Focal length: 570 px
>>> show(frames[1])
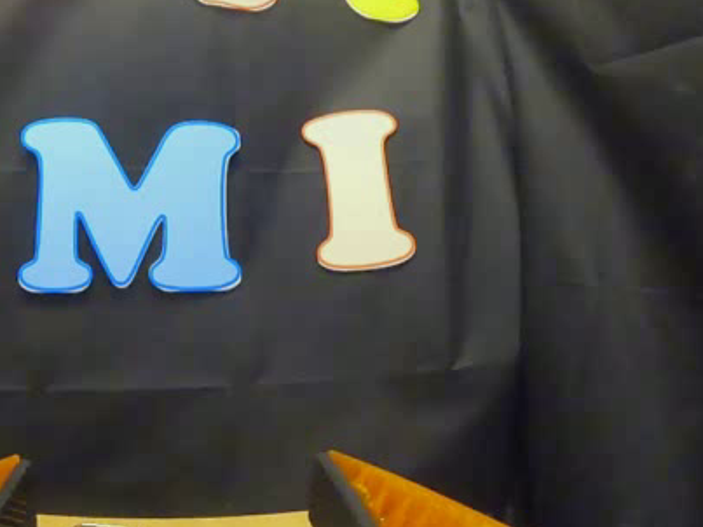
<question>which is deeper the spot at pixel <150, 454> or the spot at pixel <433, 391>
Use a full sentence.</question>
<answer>Depth comparison of the spot at pixel <150, 454> and the spot at pixel <433, 391>: the farther is the spot at pixel <433, 391>.</answer>
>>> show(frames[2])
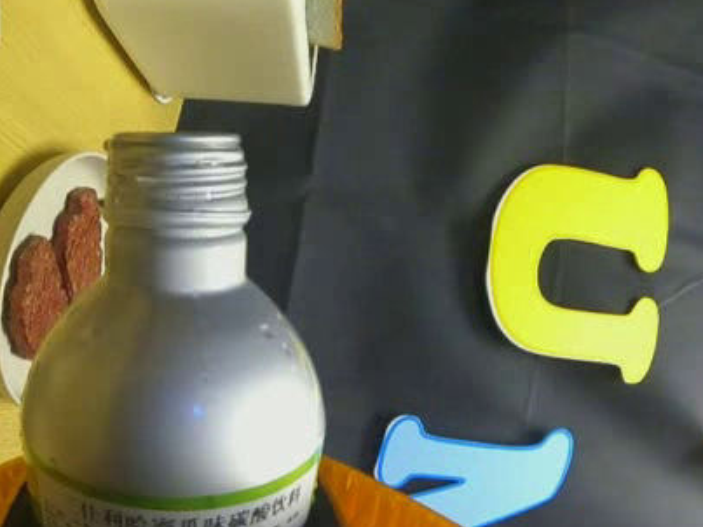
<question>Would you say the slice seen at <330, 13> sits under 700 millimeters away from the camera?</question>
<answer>Yep</answer>
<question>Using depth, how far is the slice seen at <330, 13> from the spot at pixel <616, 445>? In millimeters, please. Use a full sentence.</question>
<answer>Taking depth into account, the slice seen at <330, 13> and the spot at pixel <616, 445> are 706 millimeters apart.</answer>
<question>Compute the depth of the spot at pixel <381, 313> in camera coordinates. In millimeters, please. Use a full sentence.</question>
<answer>The spot at pixel <381, 313> appears at a camera distance of 681 millimeters.</answer>
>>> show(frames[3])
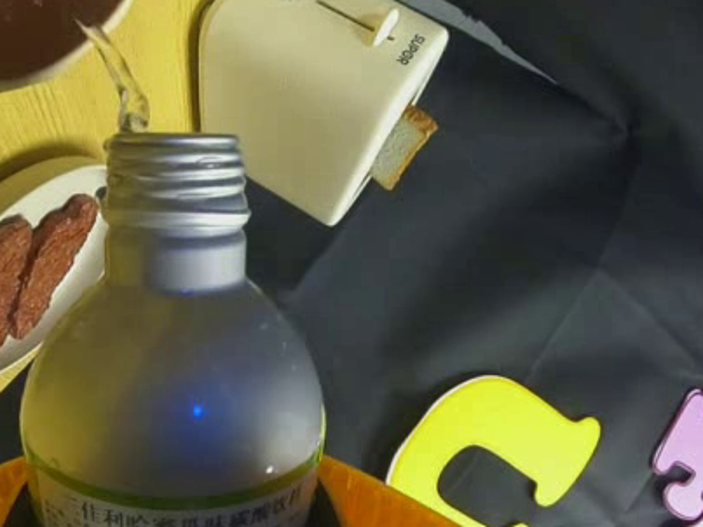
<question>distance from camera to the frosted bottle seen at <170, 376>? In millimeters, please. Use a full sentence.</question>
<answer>The image puts the frosted bottle seen at <170, 376> at a depth of 89 millimeters.</answer>
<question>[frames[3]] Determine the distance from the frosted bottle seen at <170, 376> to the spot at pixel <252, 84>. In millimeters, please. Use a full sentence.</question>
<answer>The frosted bottle seen at <170, 376> and the spot at pixel <252, 84> are 352 millimeters apart.</answer>
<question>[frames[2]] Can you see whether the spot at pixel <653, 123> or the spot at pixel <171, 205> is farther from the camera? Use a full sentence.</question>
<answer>Of the spot at pixel <653, 123> and the spot at pixel <171, 205>, the one sitting further away is the spot at pixel <653, 123>.</answer>
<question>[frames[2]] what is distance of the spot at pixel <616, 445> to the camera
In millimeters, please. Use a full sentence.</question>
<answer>Looking through the camera, the spot at pixel <616, 445> is about 705 millimeters away.</answer>
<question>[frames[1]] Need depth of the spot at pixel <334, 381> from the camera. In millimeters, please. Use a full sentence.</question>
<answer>Along the camera's viewing axis, the spot at pixel <334, 381> is 846 millimeters out.</answer>
